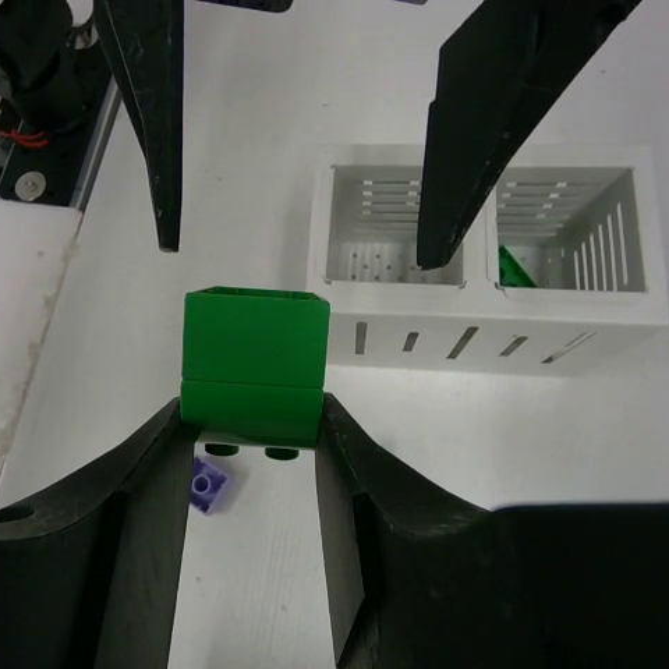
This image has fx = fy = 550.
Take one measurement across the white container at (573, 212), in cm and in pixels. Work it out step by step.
Real size ≈ 18.5 cm
Edge pixels: (310, 258), (662, 261)
Size in the image = sqrt((662 - 310)^2 + (261 - 258)^2) = 352 px
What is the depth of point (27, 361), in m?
0.458
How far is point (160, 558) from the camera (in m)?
0.101
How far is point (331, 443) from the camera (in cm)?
11.0
